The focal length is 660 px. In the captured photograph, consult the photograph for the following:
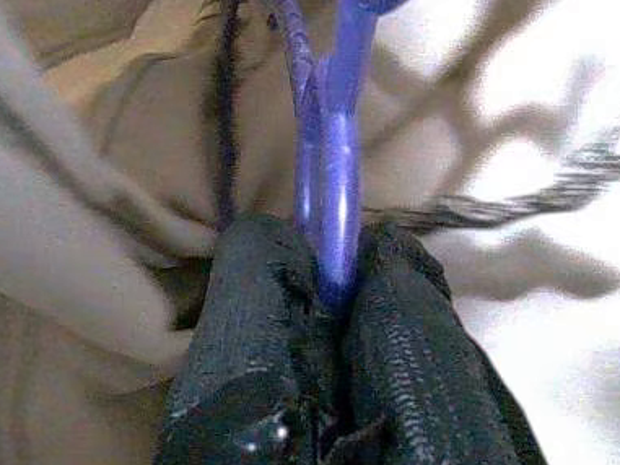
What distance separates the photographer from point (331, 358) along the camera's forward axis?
2.74 inches

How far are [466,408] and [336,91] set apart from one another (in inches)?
1.59

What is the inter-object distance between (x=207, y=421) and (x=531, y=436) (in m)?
0.035

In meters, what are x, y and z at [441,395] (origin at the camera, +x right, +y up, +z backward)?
(0.012, -0.015, -0.064)

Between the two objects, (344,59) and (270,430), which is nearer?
(270,430)

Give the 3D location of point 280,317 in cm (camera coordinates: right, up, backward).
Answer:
(-0.3, -0.8, -6.6)

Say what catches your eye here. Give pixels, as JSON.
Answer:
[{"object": "purple plastic hanger", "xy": [340, 116]}]

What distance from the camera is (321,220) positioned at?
0.082 m

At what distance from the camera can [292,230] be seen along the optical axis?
0.082 m

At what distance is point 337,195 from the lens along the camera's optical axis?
8.0 centimetres

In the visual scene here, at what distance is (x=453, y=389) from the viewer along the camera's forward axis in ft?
0.216

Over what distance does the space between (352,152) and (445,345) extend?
2.6cm

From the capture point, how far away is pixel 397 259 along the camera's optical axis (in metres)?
0.082

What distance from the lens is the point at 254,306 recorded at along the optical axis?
67 mm

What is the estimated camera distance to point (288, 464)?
57mm

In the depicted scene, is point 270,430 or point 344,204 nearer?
point 270,430
